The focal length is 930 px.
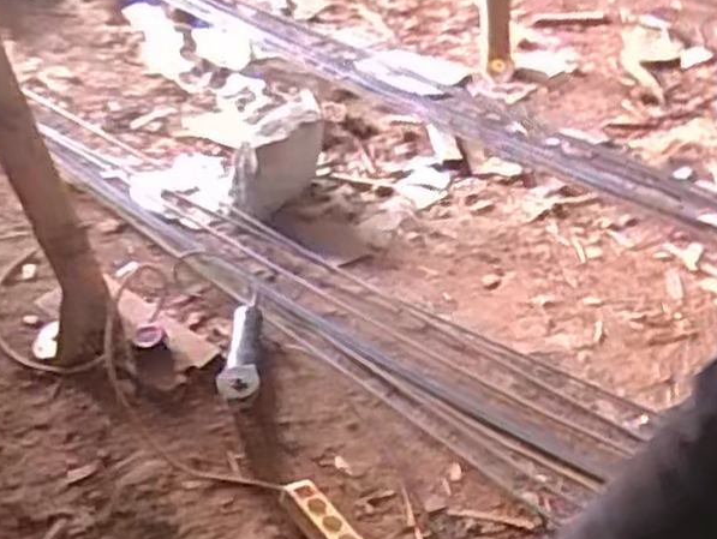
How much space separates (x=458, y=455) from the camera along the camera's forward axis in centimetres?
157.6

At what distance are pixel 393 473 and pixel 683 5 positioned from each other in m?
1.73

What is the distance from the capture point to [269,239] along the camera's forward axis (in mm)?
2038

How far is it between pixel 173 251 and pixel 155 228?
0.11m

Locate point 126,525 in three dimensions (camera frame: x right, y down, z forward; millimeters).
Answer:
(-381, 422, 1541)

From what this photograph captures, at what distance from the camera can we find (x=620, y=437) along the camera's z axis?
1570mm

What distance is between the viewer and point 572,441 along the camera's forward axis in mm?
1575

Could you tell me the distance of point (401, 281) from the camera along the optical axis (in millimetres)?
1912

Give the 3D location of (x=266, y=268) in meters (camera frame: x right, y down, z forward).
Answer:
(-0.192, -0.001, 1.971)

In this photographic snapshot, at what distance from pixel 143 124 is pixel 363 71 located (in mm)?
582

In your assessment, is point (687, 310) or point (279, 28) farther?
point (279, 28)

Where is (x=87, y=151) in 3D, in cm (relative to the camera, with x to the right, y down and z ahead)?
(-62.9, -27.2, 223.7)

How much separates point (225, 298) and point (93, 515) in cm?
53.2

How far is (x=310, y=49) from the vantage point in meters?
2.55

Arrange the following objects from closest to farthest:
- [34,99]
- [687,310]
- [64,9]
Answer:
1. [687,310]
2. [34,99]
3. [64,9]

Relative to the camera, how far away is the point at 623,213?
6.654ft

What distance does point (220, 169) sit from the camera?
223.5 cm

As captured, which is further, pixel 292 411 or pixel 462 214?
pixel 462 214

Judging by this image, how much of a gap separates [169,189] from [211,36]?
0.60 meters

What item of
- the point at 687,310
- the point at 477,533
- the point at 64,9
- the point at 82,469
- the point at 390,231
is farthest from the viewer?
the point at 64,9

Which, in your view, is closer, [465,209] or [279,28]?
[465,209]

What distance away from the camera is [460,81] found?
97.17 inches

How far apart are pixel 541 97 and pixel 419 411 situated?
3.604ft
